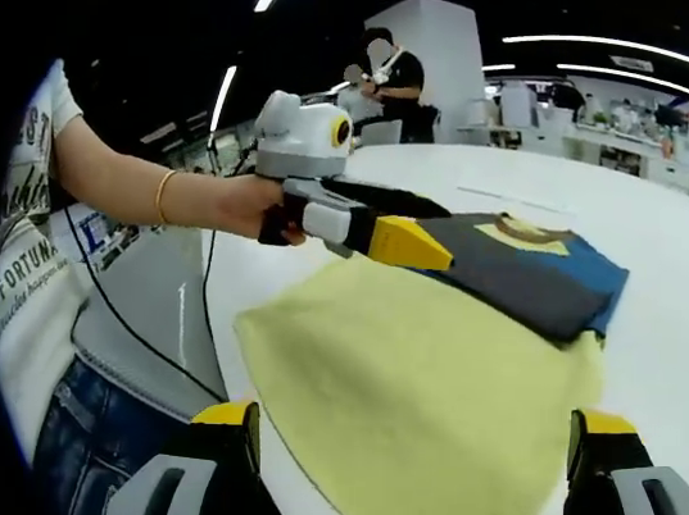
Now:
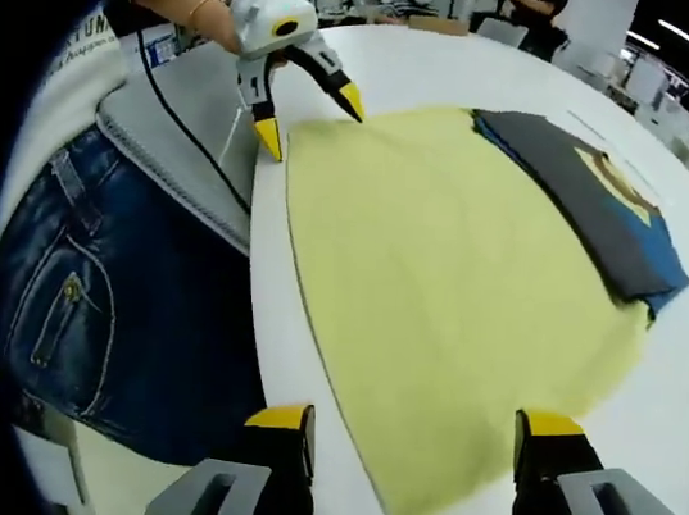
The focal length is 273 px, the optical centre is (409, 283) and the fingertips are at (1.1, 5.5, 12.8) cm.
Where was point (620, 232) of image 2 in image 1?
[541, 280]
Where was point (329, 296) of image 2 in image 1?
[320, 460]
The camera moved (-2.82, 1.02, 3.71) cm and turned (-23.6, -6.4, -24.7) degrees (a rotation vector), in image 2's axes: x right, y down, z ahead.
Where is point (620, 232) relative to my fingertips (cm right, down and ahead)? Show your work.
In image 1: (541, 280)
Lens distortion: too large to triangulate
Depth ≈ 21.1 cm
Right of the camera ≈ 21.2 cm
Down from the camera ≈ -5.2 cm
From the fingertips = (right, down, depth) − fingertips = (21.2, -5.2, 21.1) − (1.1, 5.5, 12.8) = (20.1, -10.7, 8.3) cm
Between the fingers? no
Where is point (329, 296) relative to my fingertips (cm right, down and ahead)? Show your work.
In image 1: (320, 460)
Lens distortion: too large to triangulate
Depth ≈ 16.0 cm
Right of the camera ≈ -4.9 cm
Down from the camera ≈ 0.8 cm
From the fingertips = (right, down, depth) − fingertips = (-4.9, 0.8, 16.0) − (1.1, 5.5, 12.8) = (-6.0, -4.7, 3.2) cm
Between the fingers? no
